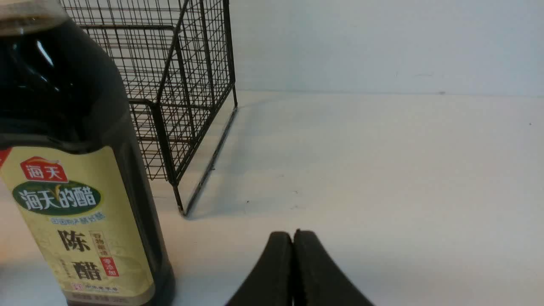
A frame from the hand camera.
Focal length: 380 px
what depth is the cream-label bottle @ (x=80, y=170) at
In m, please.
=> 0.199
Would you say the point at (x=440, y=263) is behind the point at (x=472, y=179), depth-wise, from the camera's view? Reply YES or NO.
=> NO.
distance camera the point at (x=393, y=142)
In m, please.
=> 0.468
Given 0.7m, is the point at (x=355, y=156) nearer the camera than that? Reply YES or NO.
=> YES.
Determine the distance from the point at (x=393, y=142) to the point at (x=472, y=179). In m, please.
=> 0.099
Can you tell how far the point at (x=296, y=186) is from the camera (m)?
=> 0.401
The point at (x=97, y=102) or the point at (x=258, y=98): which one is nearer the camera?
=> point at (x=97, y=102)
If you stretched a string from the point at (x=440, y=263) straight to the cream-label bottle @ (x=80, y=170), how long would it be (m)?
=> 0.271
